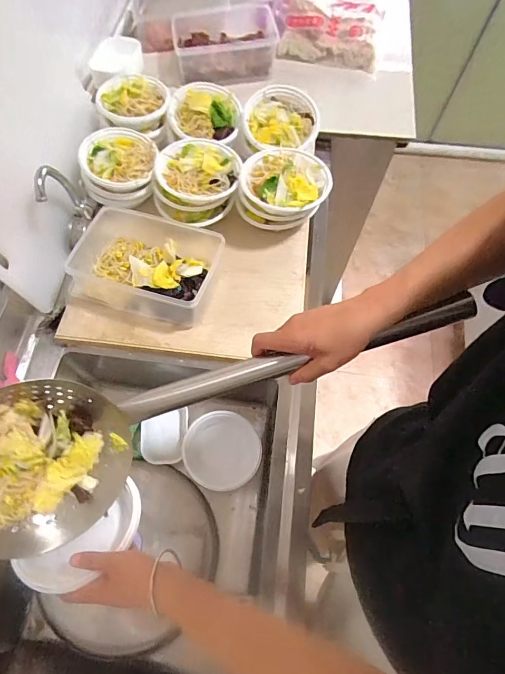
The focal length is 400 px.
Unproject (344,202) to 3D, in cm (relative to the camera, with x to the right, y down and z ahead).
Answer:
(24.3, -36.1, 115.3)

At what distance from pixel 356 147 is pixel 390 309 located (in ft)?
2.432

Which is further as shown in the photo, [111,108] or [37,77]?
[111,108]

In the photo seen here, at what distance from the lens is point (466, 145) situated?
2.151 meters

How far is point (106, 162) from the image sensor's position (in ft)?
2.654

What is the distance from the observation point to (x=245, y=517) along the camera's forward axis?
29.74 inches

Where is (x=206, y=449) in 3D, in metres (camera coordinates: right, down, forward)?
(-0.094, 0.227, 0.780)

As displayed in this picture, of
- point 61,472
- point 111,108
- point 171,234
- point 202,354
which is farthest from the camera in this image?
point 111,108

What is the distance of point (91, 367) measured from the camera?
749 mm

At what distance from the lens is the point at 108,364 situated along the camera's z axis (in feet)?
2.442

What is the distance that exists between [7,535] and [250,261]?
0.619 metres

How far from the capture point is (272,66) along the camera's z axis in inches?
43.61

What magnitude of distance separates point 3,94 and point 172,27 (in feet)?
1.701

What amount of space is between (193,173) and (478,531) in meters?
0.763

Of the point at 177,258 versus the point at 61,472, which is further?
the point at 177,258

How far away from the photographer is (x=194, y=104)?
2.968 ft

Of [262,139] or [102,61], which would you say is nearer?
[262,139]

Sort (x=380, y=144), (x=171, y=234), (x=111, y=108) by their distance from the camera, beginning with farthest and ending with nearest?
1. (x=380, y=144)
2. (x=111, y=108)
3. (x=171, y=234)

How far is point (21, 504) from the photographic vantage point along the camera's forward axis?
1.418 feet

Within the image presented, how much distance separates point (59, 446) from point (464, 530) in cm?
41.9

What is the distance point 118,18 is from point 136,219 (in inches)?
31.26

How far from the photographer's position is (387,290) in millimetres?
416

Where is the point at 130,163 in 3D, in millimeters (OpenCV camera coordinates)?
(-251, -349, 820)
